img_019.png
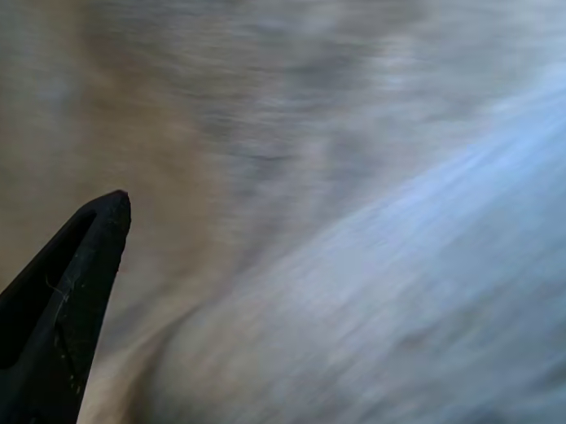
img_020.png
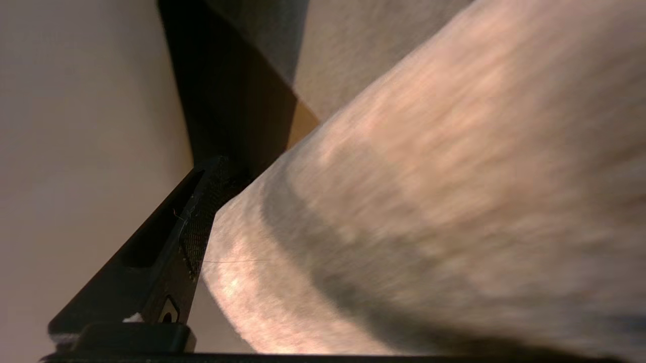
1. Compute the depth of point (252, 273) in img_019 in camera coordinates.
223 mm
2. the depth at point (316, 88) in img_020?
331 mm
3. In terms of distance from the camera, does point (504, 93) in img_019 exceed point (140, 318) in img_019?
no
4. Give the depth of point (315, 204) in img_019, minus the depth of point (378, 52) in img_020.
-61 mm
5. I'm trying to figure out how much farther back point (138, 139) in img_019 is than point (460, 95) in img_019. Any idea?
81 mm
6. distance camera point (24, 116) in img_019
276 mm
